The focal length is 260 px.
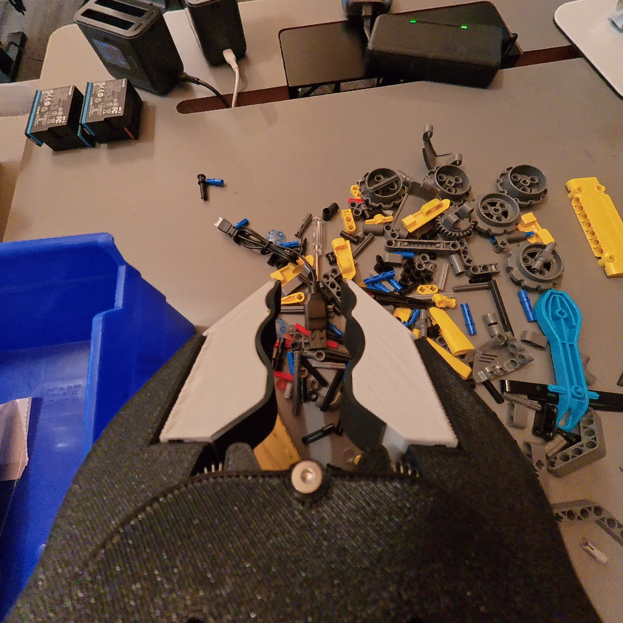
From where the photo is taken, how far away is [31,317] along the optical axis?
0.156 meters

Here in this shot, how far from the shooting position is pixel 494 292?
195mm

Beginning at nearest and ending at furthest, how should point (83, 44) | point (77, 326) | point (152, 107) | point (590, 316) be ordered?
1. point (77, 326)
2. point (590, 316)
3. point (152, 107)
4. point (83, 44)

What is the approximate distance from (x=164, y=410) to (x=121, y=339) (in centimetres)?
5.7

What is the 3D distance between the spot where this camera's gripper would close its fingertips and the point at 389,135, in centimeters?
20.0

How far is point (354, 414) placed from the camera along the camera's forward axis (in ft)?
0.233

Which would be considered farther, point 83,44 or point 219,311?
point 83,44

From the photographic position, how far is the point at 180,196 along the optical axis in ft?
0.784

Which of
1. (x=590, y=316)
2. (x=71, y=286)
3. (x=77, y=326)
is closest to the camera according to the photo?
(x=71, y=286)

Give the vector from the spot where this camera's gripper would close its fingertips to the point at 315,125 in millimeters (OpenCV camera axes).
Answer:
(4, -171, 107)

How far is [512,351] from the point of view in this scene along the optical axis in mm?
180

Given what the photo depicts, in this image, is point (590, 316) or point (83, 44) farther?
point (83, 44)

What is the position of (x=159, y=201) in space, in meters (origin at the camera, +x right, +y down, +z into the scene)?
(-0.138, -0.100, 0.238)

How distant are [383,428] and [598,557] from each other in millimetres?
199

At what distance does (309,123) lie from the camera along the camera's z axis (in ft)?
0.856

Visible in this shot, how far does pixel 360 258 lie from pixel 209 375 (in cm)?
16.5

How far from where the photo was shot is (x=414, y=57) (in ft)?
0.843

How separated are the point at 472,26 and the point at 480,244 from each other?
0.238m

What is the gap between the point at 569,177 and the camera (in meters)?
0.232

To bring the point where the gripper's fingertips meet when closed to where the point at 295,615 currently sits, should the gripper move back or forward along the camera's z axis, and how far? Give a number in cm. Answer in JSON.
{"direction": "back", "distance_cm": 11.6}

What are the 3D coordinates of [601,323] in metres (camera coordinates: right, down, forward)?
(0.214, 0.009, 0.193)

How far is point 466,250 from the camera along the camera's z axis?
0.676ft

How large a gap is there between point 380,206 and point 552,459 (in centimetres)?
21.0

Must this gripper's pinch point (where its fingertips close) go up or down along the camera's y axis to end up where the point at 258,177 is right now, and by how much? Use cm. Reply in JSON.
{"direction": "up", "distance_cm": 11.0}

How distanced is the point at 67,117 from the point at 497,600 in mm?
389

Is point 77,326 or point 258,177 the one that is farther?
point 258,177

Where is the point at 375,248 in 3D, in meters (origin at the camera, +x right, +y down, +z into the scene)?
(0.053, -0.052, 0.217)
